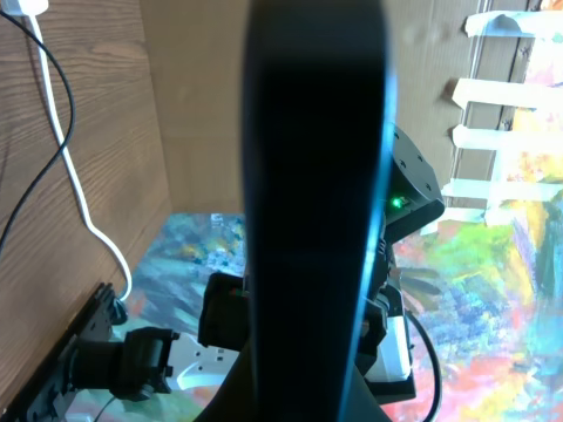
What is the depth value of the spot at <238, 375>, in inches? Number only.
2.7

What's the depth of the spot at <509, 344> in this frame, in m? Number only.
1.269

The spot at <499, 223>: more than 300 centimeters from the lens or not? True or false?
false

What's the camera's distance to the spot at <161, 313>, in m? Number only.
1.210

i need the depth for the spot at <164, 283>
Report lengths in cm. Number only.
115.8

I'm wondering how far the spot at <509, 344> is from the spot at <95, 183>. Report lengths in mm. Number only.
1345

